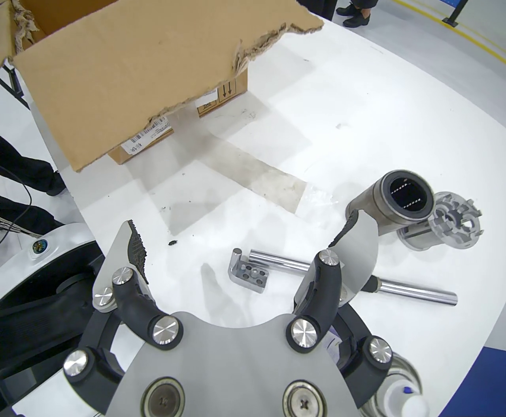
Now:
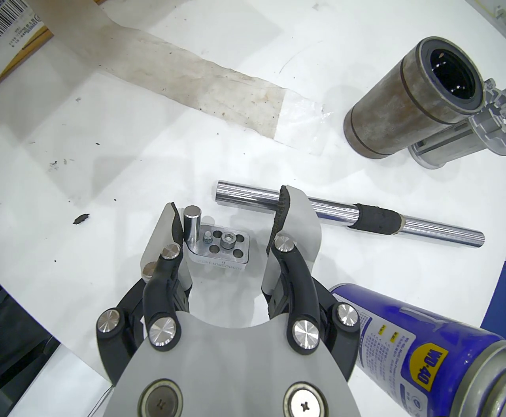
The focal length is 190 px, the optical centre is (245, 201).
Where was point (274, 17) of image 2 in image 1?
[307, 134]
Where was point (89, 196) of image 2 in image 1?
[179, 230]
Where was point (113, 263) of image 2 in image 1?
[183, 274]
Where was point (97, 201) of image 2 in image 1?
[182, 234]
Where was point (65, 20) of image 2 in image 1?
[182, 124]
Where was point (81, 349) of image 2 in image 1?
hidden
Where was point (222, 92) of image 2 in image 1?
[266, 180]
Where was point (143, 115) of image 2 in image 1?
[218, 189]
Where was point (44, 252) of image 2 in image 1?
[146, 259]
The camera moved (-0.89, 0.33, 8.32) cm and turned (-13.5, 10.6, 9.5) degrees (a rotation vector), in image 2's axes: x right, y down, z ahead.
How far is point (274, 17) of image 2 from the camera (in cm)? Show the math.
In image 1: (307, 134)
Lens distortion: too large to triangulate
Depth ≈ 16.4 cm
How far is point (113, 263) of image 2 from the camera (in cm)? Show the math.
In image 1: (183, 274)
Lens distortion: small
Without the rotation = (183, 274) rotated by (13.5, -10.6, -9.5) degrees = (157, 242)
Shift in x = 157 - 113 = 44 px
Pixels from centre = 157 - 245 = -88 px
Depth = (focal length × move right - pixels from centre × move ahead) / shift = (190 × (-0.89) - (-88) × 8.32) / 44 = (-169.1 - (-732.16)) / 44 = 563.06 / 44 = 12.8 cm
